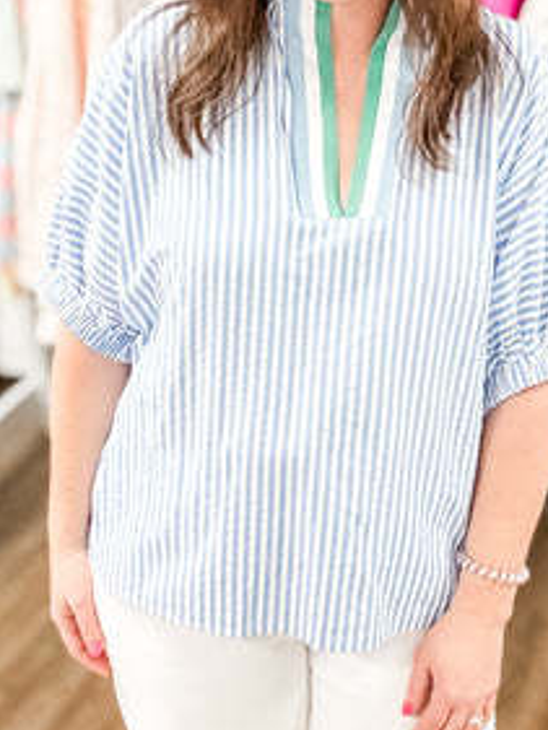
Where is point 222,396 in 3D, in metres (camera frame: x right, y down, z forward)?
(-0.04, 0.02, 0.98)

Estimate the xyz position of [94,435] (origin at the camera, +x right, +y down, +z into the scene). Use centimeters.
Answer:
(-15, 6, 111)

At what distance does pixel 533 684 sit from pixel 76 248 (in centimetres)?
140

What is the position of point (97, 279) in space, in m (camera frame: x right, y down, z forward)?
(-0.13, -0.07, 1.04)

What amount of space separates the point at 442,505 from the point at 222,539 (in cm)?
17

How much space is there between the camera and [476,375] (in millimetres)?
987

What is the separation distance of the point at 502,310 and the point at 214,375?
0.70 feet

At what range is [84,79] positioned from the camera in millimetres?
2010

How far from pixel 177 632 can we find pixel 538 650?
1.35 m

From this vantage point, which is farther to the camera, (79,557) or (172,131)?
(79,557)

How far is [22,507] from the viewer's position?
8.82ft

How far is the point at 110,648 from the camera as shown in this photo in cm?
113

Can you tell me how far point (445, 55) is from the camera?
0.94 metres

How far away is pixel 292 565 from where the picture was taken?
101 centimetres

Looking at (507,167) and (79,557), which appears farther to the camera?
(79,557)

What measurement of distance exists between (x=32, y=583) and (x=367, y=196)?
5.43 ft

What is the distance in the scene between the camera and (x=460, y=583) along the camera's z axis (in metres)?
1.05

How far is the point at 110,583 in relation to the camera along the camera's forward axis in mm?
1083

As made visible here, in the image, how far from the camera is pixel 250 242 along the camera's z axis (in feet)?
3.08

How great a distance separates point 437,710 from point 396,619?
0.25ft

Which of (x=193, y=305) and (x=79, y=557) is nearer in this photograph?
(x=193, y=305)
